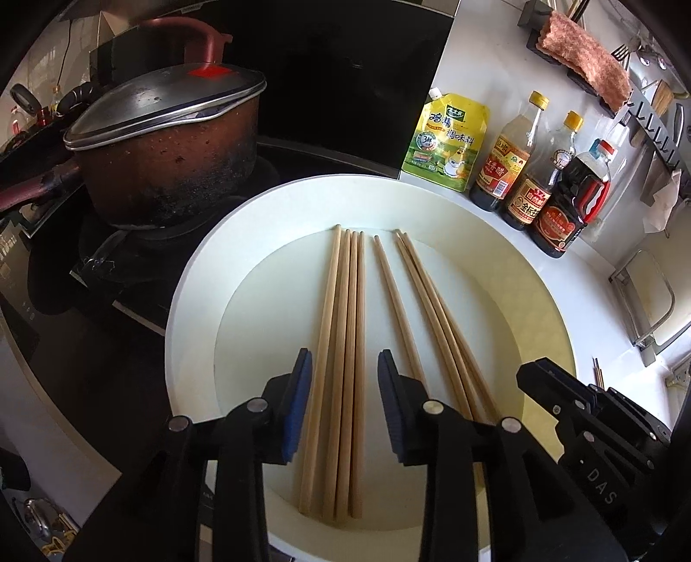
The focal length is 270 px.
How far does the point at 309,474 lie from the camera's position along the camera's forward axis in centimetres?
12.7

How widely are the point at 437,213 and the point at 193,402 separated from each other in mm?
255

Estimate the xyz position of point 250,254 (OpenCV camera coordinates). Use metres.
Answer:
(-0.074, -0.028, 0.198)

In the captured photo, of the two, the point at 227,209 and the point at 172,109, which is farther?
the point at 227,209

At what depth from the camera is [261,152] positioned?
38.5cm

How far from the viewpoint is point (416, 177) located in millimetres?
432

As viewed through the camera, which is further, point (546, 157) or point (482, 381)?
point (546, 157)

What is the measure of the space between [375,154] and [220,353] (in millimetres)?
380

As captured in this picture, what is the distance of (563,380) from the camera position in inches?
4.43

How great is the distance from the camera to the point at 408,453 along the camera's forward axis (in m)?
0.065

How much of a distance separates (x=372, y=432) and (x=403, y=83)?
1.385 ft

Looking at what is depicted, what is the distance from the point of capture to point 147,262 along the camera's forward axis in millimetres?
180

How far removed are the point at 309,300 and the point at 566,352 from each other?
222 millimetres

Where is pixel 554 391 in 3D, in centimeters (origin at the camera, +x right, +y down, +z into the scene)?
(11.6, 5.6, 10.4)

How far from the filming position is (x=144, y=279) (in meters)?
0.164

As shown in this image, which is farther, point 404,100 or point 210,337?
point 404,100

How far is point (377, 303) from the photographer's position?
0.702 feet

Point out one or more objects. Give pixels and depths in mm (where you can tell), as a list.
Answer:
- metal rack (648,303)
- dark lidded pot (164,143): 120 mm
- wide white bowl (194,303): 136 mm
